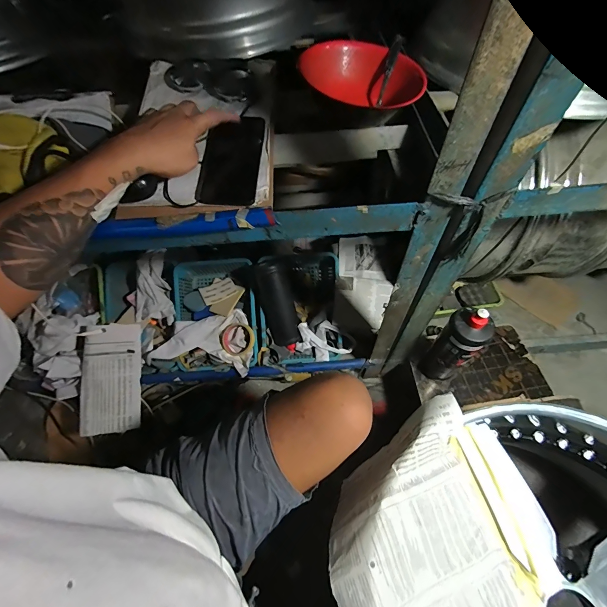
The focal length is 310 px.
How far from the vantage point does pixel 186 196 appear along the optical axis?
0.447 m

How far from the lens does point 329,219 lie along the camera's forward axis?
404 millimetres

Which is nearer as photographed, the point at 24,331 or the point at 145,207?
the point at 145,207

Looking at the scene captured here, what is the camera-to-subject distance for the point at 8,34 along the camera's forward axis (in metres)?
0.698

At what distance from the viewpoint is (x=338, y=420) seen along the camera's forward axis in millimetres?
410

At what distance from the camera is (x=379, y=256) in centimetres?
92.6

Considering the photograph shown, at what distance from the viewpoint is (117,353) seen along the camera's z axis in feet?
2.695

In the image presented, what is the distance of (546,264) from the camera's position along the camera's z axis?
844mm

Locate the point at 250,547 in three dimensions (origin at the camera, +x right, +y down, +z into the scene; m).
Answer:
(-0.079, 0.365, 0.467)

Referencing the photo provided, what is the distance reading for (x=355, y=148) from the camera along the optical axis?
511 millimetres

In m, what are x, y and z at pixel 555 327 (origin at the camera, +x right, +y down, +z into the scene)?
(0.868, 0.084, 1.076)

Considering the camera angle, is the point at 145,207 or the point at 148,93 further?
the point at 148,93

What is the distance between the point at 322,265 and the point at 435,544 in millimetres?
698

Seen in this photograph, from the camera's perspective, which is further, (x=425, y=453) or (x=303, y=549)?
(x=303, y=549)

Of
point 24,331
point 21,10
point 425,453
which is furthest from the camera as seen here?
point 24,331

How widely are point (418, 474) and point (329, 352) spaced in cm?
44.5

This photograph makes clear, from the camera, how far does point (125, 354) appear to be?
83.1 centimetres

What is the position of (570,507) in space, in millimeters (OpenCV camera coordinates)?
(529, 404, 619)

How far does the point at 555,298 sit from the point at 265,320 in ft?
3.336

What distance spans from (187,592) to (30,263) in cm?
35.3

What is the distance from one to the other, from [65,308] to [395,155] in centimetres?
91.6

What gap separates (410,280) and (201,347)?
60.2 cm

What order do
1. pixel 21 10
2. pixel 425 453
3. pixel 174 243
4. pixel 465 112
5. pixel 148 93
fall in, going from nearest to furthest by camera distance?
pixel 465 112 < pixel 174 243 < pixel 425 453 < pixel 148 93 < pixel 21 10
